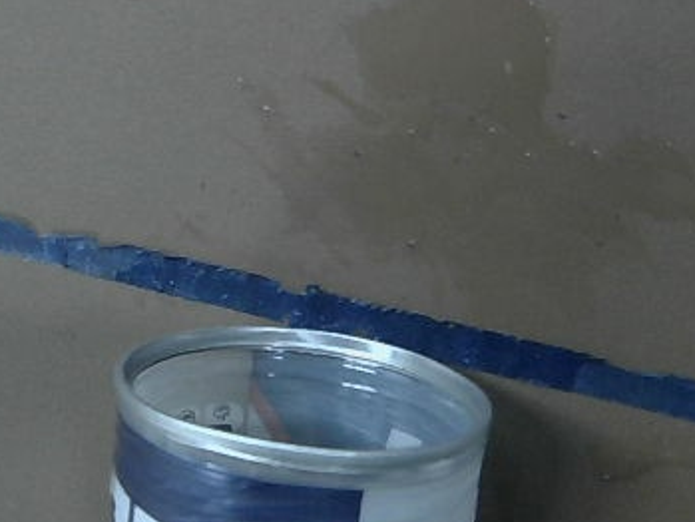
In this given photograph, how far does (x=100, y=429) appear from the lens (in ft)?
0.771

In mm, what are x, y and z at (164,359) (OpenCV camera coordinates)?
(-41, 22, 208)

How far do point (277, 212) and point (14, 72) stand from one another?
0.242 ft

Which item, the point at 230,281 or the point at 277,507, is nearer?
the point at 277,507

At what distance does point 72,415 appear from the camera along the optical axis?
9.24 inches

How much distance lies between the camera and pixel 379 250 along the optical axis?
22.3 cm

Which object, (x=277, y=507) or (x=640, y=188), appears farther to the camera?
(x=640, y=188)

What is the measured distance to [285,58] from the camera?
0.216 metres

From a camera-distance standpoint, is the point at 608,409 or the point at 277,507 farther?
the point at 608,409

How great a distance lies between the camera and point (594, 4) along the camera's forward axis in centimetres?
21.0

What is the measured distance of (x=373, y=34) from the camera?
21.4 cm

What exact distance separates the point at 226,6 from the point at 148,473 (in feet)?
0.359

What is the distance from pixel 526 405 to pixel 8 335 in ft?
0.426

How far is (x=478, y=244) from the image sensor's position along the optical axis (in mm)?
221

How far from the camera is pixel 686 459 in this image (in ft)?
0.746

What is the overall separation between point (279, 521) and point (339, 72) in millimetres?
105

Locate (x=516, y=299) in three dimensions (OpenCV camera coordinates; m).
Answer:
(0.039, 0.009, 0.223)

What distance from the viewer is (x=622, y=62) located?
21.2cm

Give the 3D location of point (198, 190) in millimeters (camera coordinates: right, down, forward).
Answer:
(-36, -17, 223)

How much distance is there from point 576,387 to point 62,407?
127 mm

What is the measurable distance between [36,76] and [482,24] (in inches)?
4.24
